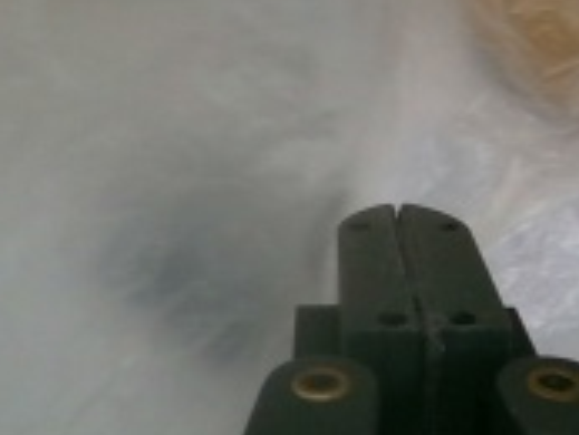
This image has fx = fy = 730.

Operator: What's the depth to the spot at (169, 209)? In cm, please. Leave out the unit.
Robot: 13.4
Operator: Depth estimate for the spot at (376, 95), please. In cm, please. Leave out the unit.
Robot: 14.6
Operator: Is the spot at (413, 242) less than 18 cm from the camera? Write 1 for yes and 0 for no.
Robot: 1
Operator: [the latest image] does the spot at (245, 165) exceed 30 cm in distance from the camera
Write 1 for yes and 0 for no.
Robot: 0
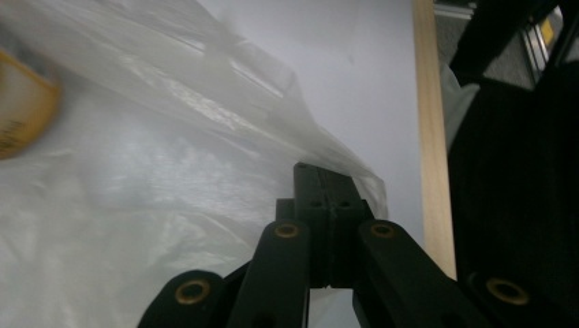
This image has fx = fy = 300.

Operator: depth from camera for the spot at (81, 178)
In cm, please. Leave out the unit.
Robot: 14.5
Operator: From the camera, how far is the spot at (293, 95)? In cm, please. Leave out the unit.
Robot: 15.6
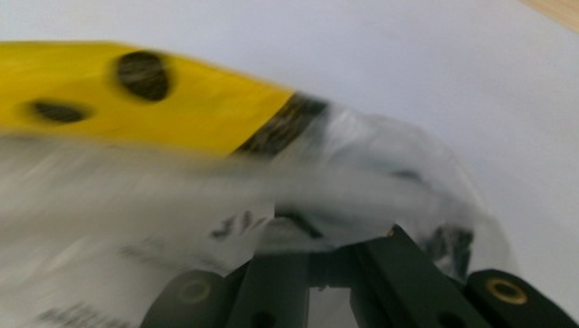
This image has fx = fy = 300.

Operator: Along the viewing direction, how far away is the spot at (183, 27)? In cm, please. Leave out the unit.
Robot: 16.1
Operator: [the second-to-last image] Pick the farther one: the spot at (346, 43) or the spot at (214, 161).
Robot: spot at (346, 43)
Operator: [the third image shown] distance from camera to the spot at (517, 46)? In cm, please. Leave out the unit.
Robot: 14.1
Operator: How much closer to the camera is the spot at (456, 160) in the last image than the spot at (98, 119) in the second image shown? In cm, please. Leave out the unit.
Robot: 3.9
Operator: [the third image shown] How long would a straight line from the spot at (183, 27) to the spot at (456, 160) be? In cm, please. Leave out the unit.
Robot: 15.0
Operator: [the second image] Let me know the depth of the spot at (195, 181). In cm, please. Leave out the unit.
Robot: 14.9
